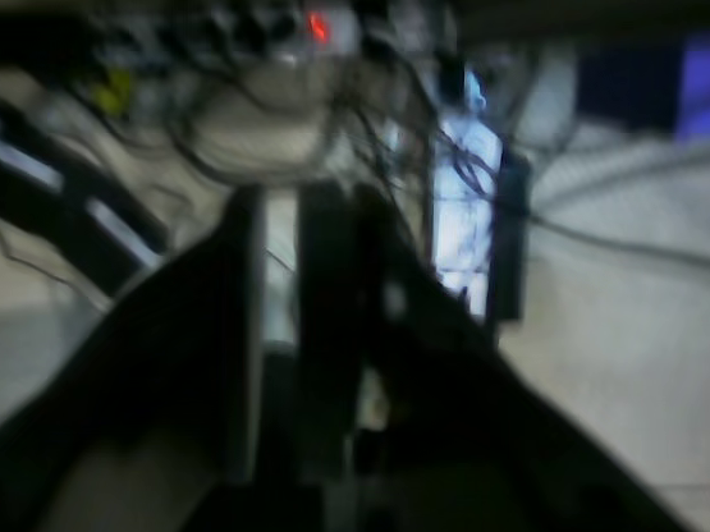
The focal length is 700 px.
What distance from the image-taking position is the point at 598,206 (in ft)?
2.874

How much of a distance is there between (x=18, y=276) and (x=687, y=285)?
826 millimetres

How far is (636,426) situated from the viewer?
96.2 centimetres

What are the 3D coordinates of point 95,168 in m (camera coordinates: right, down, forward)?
(-0.293, -0.110, 0.762)

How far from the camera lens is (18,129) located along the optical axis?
2.443 feet

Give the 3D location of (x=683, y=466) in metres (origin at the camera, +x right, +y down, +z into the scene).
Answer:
(0.447, 0.275, 0.980)

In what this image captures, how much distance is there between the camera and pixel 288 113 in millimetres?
760

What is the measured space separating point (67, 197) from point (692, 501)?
91.9cm

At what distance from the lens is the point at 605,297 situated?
0.911m

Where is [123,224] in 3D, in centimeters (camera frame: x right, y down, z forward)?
(-26.7, -4.8, 77.9)

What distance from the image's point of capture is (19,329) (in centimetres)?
81.6

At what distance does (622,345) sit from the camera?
3.052ft

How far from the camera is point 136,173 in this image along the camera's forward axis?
0.765 meters

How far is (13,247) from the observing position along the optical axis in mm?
783
